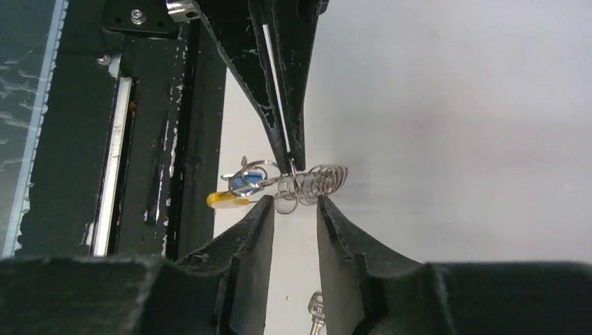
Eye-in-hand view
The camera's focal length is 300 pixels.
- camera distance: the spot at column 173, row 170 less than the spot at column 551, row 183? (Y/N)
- Y.
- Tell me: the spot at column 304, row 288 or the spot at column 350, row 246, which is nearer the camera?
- The spot at column 350, row 246.
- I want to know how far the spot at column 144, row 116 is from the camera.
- 282 mm.
